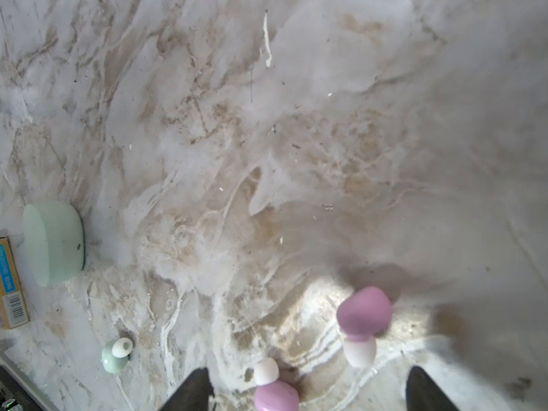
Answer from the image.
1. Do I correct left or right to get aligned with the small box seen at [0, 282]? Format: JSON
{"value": "left"}
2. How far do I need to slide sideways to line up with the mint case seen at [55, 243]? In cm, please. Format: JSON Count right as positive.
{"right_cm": -17.5}
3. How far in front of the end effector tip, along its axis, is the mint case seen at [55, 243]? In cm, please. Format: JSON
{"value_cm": 11.9}
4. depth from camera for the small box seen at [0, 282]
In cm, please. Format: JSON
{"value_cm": 31.0}
